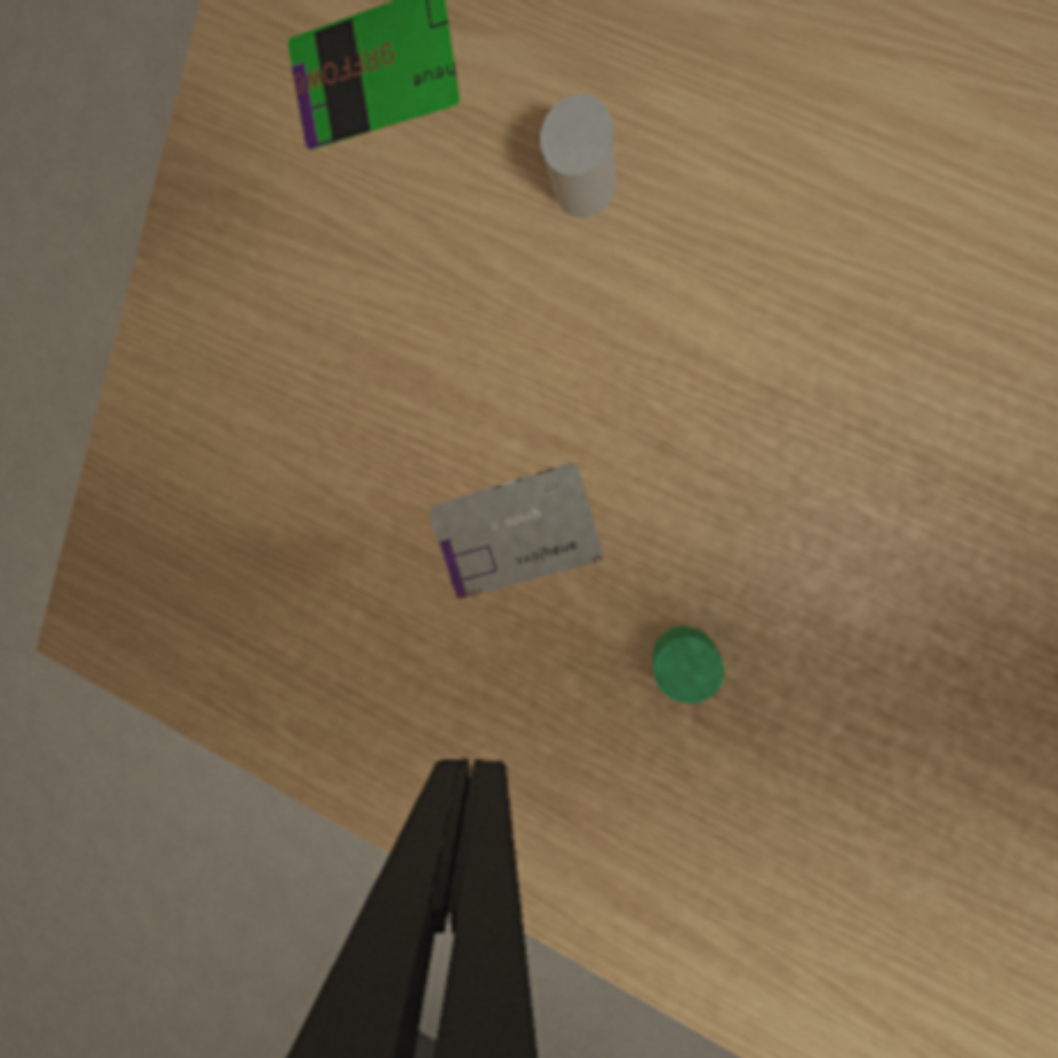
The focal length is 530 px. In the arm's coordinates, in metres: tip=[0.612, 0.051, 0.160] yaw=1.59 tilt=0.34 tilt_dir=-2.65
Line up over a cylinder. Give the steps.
Cylinder: pixel (686, 665)
Going straight down, the gripper lands at: (564, 607)
Gap right in the image: about 0.064 m
Gap up in the image: about -0.021 m
Image right, in the arm's axes = (cos(yaw), sin(yaw)) = (cos(1.59), sin(1.59)) = (-0.019, 1.000)
Image up, in the arm's axes = (-sin(yaw), cos(yaw)) = (-1.000, -0.019)
Move = gap right * image right + gap up * image up = 0.064 * (-0.019, 1.000) + (-0.021) * (-1.000, -0.019) = (0.020, 0.064) m
Target = tip + move = (0.612, 0.051) + (0.020, 0.064) = (0.632, 0.115) m
Length of the move = sqrt(0.020^2 + 0.064^2) = 0.067 m
Lined up already (within 0.02 m)? 0.067 >= 0.02, so no
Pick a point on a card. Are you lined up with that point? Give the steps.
Card: pixel (516, 532)
Going straight down, the gripper lands at: (564, 607)
Gap right in the image: about -0.026 m
Gap up in the image: about 0.040 m
Image right, in the arm's axes = (cos(yaw), sin(yaw)) = (cos(1.59), sin(1.59)) = (-0.019, 1.000)
Image up, in the arm's axes = (-sin(yaw), cos(yaw)) = (-1.000, -0.019)
Move = gap right * image right + gap up * image up = -0.026 * (-0.019, 1.000) + 0.040 * (-1.000, -0.019) = (-0.040, -0.027) m
Target = tip + move = (0.612, 0.051) + (-0.040, -0.027) = (0.572, 0.024) m
Length of the move = sqrt((-0.040)^2 + (-0.027)^2) = 0.048 m
Lined up (within 0.02 m)? 0.048 >= 0.02, so no
